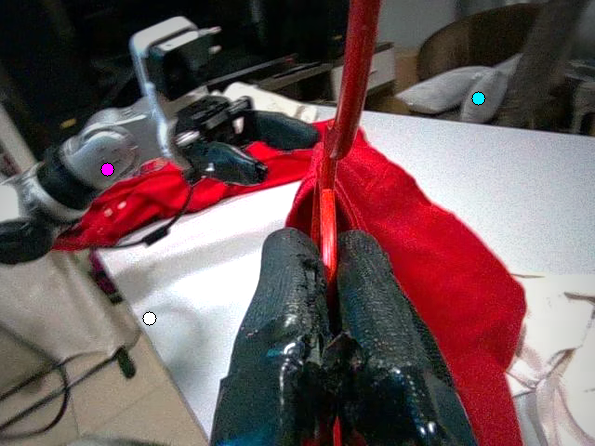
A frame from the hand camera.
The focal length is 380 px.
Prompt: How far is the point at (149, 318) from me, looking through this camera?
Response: 421 mm

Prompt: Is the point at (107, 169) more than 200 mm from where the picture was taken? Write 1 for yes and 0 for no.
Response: 1

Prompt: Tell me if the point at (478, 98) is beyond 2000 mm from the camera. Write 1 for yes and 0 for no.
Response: 0

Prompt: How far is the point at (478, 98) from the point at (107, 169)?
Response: 1353 mm

